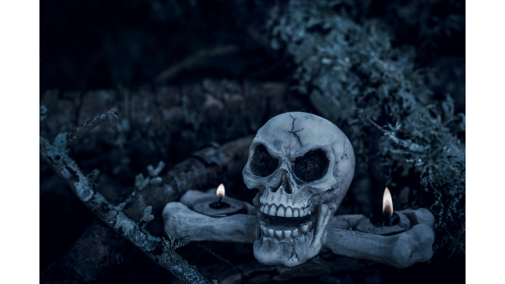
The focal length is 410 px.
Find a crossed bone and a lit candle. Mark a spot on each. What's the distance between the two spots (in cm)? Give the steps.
Crossed bone: at (331, 239), depth ≈ 28.1 cm
Lit candle: at (218, 205), depth ≈ 32.3 cm
Offset across the image ≈ 8.3 cm
Depth offset = 32.3 - 28.1 = 4.2 cm
Straight-line distance = √(offset across the image² + depth offset²) = √(8.3² + 4.2²) = 9.3 cm
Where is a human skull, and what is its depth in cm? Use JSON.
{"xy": [296, 185], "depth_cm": 27.3}
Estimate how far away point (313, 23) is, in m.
0.454
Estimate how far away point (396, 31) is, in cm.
44.4
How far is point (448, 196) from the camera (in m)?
0.322
